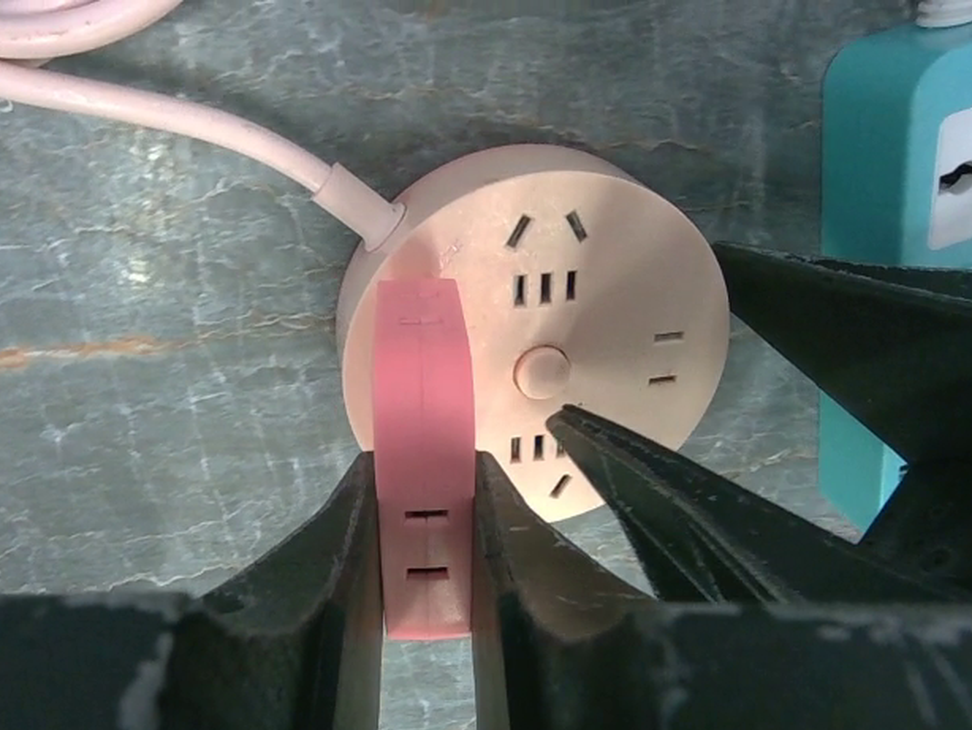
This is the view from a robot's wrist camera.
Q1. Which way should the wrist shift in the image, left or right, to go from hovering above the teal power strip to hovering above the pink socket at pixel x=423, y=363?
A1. Left

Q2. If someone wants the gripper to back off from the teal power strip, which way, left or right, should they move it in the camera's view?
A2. Left

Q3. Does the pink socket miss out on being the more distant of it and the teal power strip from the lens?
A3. Yes

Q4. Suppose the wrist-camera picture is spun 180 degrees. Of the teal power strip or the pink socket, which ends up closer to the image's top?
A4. The pink socket

